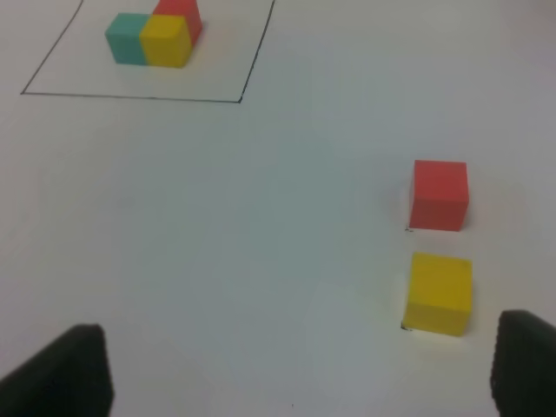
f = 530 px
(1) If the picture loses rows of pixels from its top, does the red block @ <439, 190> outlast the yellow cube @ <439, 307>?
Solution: No.
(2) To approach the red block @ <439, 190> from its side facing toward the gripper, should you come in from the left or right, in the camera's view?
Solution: Left.
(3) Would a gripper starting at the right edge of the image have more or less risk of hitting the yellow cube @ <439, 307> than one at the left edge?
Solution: More.
